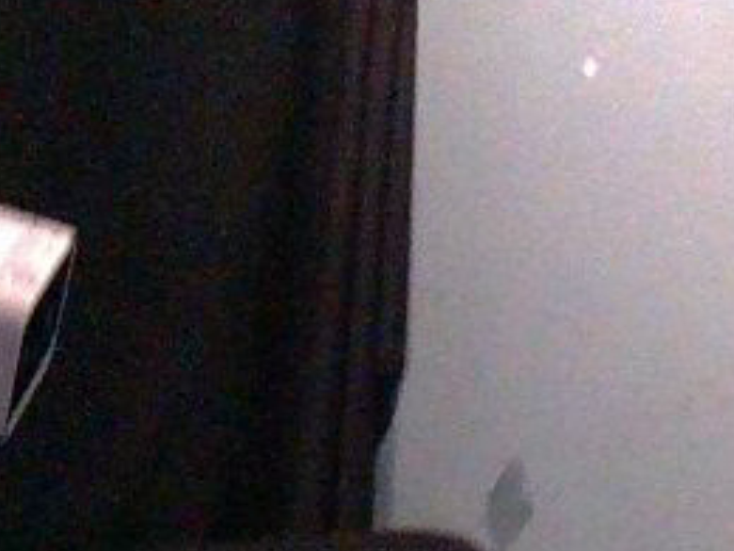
Question: Which is the closer of the two, pixel (247, 94) or pixel (563, 179)?
Answer: Pixel (563, 179).

Question: Report the depth value at pixel (179, 326).
Answer: Approx. 968 mm.

Question: What's the camera depth reading for pixel (611, 57)?
Answer: Approx. 721 mm.

Question: please estimate depth for pixel (625, 399)
Answer: Approx. 698 mm.

